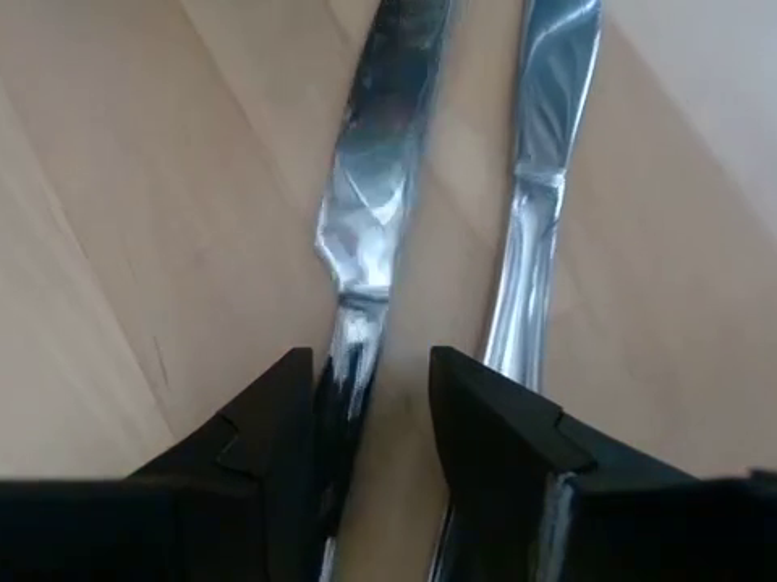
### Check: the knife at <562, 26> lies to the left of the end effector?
No

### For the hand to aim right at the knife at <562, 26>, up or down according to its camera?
Up

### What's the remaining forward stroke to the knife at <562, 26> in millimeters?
50 millimetres

